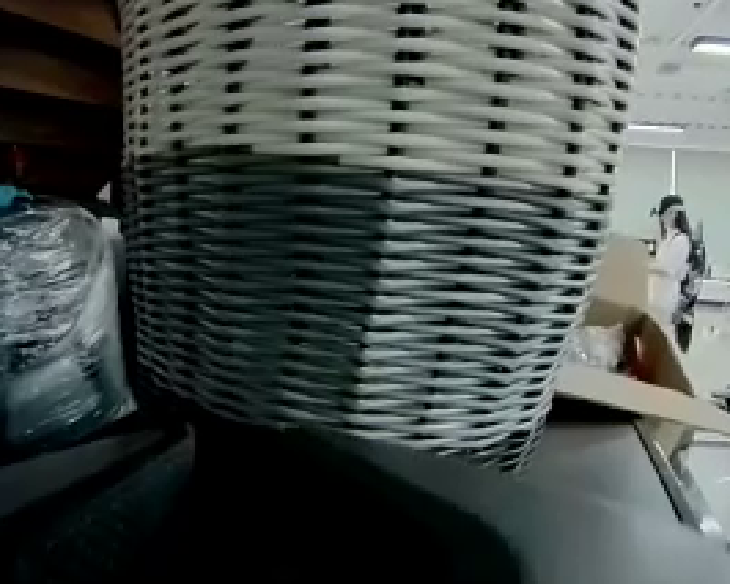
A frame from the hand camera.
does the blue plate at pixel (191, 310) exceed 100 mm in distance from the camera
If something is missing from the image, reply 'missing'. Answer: missing
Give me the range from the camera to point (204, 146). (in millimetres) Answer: 181
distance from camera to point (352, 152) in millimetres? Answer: 168
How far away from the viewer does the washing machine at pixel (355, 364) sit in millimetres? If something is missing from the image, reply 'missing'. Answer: missing
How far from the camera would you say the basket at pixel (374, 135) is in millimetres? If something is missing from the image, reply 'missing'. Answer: 165
